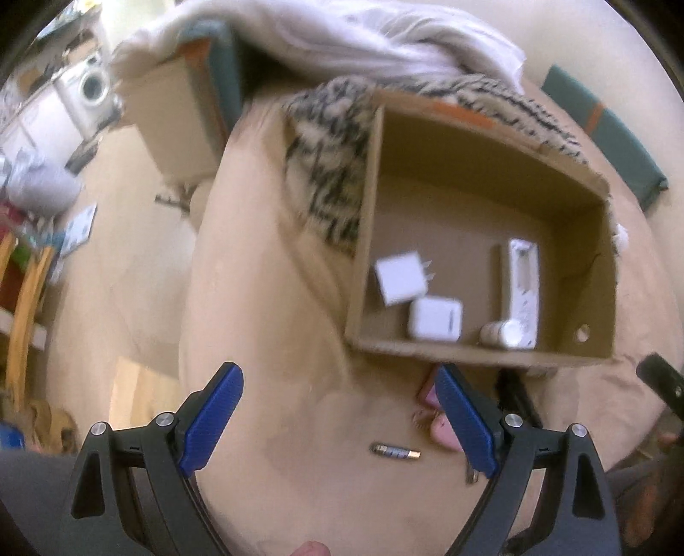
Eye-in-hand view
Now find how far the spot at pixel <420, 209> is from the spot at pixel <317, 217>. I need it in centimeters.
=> 11.3 centimeters
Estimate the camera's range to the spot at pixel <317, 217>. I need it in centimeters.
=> 27.7 centimeters
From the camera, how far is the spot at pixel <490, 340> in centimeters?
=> 22.8 centimeters
